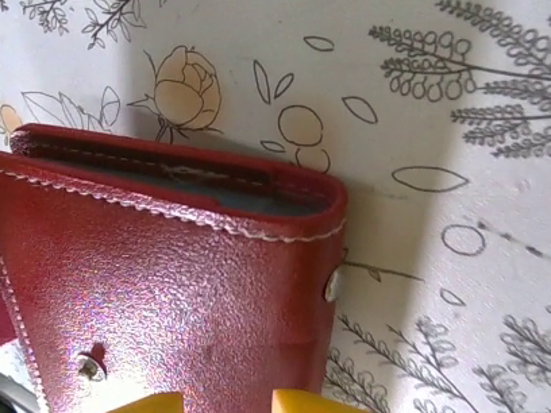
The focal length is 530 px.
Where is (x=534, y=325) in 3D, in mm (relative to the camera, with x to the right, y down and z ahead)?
(40, 19, 86)

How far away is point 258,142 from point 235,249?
23 mm

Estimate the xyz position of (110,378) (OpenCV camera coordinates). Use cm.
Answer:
(-3.9, 4.0, 12.0)

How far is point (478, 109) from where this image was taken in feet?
0.248

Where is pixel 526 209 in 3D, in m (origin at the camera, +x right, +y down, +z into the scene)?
(0.035, 0.001, 0.078)

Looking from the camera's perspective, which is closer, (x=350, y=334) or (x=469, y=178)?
(x=469, y=178)

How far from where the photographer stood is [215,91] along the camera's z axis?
100mm

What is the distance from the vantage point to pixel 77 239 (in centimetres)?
9.9

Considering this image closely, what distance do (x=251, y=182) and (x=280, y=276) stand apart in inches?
0.72

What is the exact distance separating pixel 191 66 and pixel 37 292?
0.061 m

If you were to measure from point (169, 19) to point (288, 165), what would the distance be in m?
0.036

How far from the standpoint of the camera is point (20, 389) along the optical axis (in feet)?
0.915

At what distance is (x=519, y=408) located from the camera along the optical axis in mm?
94

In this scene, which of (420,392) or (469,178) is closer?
(469,178)

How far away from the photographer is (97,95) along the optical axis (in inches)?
4.71

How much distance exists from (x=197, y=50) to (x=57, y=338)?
2.93 inches

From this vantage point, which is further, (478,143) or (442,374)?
(442,374)

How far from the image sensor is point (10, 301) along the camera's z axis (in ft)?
0.393

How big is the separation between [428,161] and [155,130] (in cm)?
5.9

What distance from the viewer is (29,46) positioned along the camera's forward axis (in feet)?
0.413

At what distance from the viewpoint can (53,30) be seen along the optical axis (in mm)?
118
